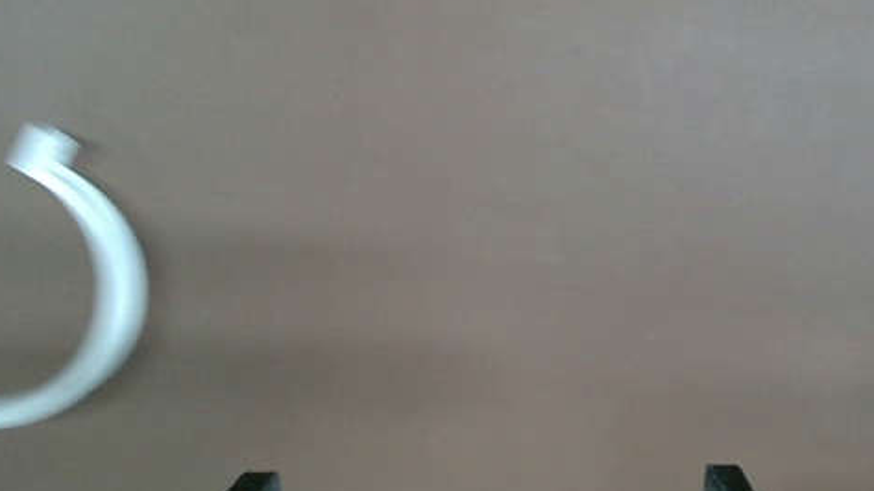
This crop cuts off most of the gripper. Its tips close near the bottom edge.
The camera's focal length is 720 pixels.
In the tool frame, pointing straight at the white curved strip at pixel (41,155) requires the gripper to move up.
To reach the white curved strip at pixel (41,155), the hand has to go left.
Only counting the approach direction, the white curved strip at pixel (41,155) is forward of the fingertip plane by 0.25m.
